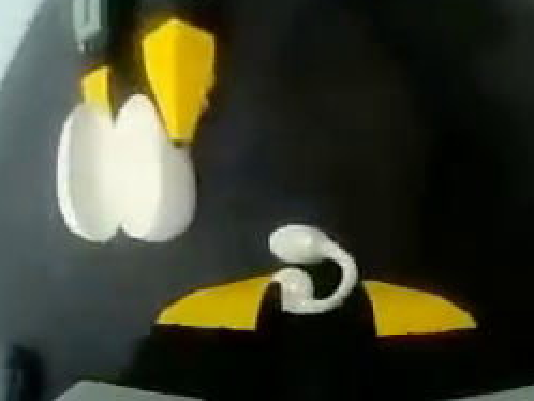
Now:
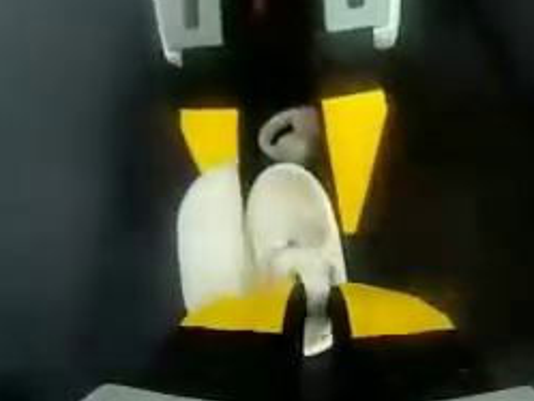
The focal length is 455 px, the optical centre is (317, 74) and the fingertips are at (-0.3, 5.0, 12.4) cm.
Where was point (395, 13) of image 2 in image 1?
out of view
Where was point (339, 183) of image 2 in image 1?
[162, 95]
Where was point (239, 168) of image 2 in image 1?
[110, 105]
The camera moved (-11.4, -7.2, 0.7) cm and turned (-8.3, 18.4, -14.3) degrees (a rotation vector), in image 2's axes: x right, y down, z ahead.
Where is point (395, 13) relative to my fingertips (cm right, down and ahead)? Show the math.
Same point in image 1: out of view, so can't triangulate
Depth: about 15.4 cm
Right of the camera = (x - centre x) * depth / focal length = (395 - 317) * 15.4 / 455 = 2.6 cm
Down from the camera = (y - centre y) * depth / focal length = (13 - 74) * 15.4 / 455 = -2.1 cm
Offset = (right, down, depth) - fingertips = (2.6, -2.1, 15.4) - (-0.3, 5.0, 12.4) = (2.9, -7.1, 3.0) cm
Would closing now pinch that exact spot? no
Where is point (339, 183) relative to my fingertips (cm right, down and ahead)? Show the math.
Same point in image 1: (162, 95)
Lens distortion: small
Without the rotation = (162, 95) rotated by (8.3, -18.4, 14.3) degrees = (-22, -41)
Disparity in x = -22 - 339 = -361 px
Pixels from centre = -22 - 317 = -339 px
Depth = (focal length * move right - pixels from centre * move ahead) / disparity = (455 * (-11.4) - (-339) * 0.7) / (-361) = (-5187 - (-237.3)) / (-361) = -4949.7 / (-361) = 13.7 cm
Right of the camera = (x - centre x) * depth / focal length = (339 - 317) * 13.7 / 455 = 0.7 cm
Down from the camera = (y - centre y) * depth / focal length = (183 - 74) * 13.7 / 455 = 3.3 cm
Offset = (right, down, depth) - fingertips = (0.7, 3.3, 13.7) - (-0.3, 5.0, 12.4) = (1.0, -1.7, 1.3) cm
Would closing now pinch that exact spot? maybe
